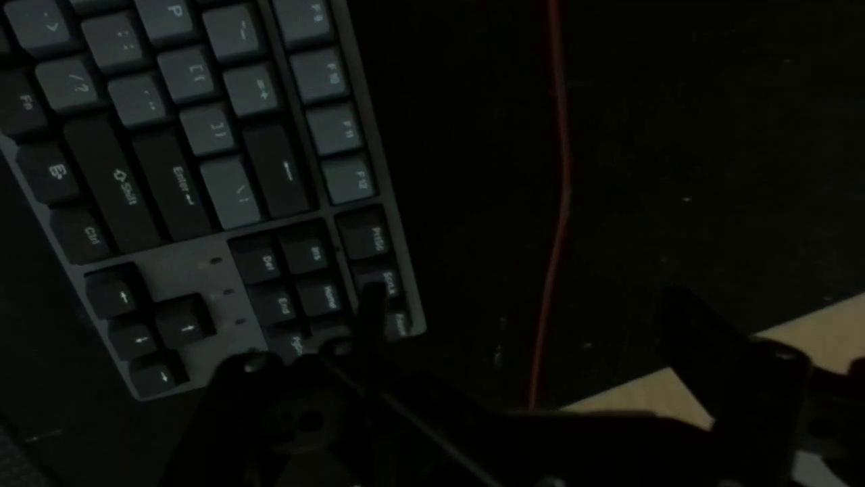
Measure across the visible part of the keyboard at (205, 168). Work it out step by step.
True size ≈ 12.5 cm
Edge pixels: (34, 211), (376, 127)
Size in the image = √((376 − 34)² + (211 − 127)²) = 352 px
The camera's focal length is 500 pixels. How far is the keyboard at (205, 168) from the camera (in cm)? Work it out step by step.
Depth = focal length × true size / size in the image = 500 × 12.5 / 352 = 17.8 cm
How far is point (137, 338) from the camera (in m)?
0.191
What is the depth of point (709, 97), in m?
0.235
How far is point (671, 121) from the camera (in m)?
0.236
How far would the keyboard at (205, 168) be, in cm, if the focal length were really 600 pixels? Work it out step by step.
Depth = focal length × true size / size in the image = 600 × 12.5 / 352 = 21.3 cm
